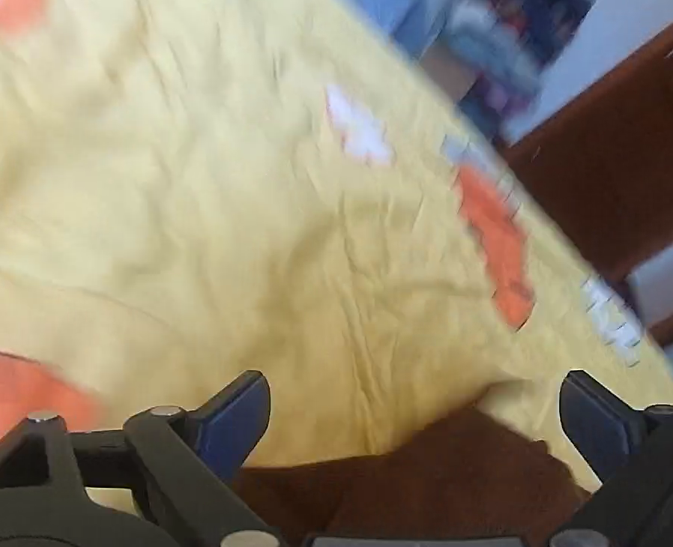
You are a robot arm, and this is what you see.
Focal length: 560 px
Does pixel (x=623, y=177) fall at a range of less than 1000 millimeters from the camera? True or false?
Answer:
false
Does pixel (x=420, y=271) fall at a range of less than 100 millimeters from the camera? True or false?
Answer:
false
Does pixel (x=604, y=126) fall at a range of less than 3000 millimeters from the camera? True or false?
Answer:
true
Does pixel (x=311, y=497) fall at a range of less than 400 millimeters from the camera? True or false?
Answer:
true
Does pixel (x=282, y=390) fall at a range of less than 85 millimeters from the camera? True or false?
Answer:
false
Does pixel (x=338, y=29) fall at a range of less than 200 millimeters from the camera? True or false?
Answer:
false
